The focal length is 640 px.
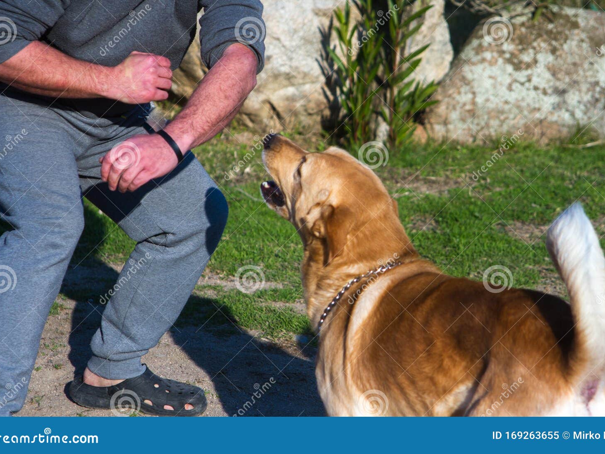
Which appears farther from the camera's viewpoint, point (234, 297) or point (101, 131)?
point (234, 297)

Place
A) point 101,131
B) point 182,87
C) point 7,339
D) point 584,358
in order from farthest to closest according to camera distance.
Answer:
point 182,87 → point 101,131 → point 7,339 → point 584,358

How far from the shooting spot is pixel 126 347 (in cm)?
342

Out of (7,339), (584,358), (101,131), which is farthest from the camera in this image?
(101,131)

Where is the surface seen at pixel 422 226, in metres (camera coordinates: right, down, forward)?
(1.23, -0.01, 6.49)

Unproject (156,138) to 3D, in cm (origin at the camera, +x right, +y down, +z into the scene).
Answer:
(-58, -35, 256)

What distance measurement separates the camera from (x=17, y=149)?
2753 millimetres

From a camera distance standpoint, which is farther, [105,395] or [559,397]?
[105,395]

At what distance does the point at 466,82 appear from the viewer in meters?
8.69

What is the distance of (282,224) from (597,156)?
481cm

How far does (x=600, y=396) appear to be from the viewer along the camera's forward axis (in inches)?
85.3

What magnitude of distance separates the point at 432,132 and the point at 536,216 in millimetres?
2531

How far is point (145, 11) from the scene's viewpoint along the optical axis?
3.04m

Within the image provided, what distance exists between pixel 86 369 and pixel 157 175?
1515 mm

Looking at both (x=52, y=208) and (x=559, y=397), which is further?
(x=52, y=208)

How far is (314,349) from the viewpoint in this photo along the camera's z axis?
14.7ft

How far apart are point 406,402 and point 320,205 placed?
104cm

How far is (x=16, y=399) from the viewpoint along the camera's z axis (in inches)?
108

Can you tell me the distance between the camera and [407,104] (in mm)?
8402

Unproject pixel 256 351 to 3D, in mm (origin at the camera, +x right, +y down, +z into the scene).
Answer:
(-314, 852, 4376)

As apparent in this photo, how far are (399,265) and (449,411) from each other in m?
0.76

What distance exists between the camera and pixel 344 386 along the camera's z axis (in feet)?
8.93

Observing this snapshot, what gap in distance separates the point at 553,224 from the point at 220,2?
1890 millimetres
